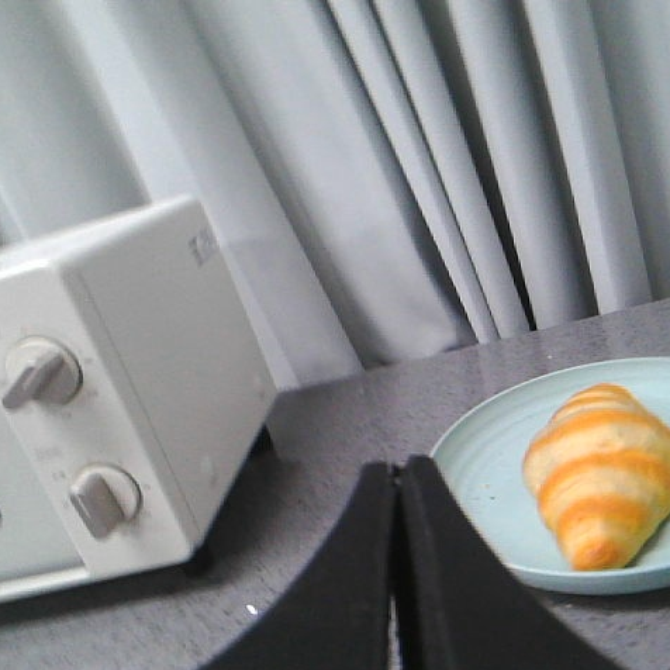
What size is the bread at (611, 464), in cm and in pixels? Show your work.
True size ~ 7.6 cm
Opposite edges: (553, 531), (655, 416)
Size in the image = sqrt((655 - 553)**2 + (531 - 416)**2) = 154 px
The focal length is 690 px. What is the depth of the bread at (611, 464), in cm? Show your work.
Depth = focal length * true size / size in the image = 690 * 7.6 / 154 = 34.1 cm
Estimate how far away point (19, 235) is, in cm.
67.2
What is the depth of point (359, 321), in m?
0.687
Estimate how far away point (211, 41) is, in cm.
61.5
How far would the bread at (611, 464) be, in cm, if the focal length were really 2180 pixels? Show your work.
Depth = focal length * true size / size in the image = 2180 * 7.6 / 154 = 107.6 cm
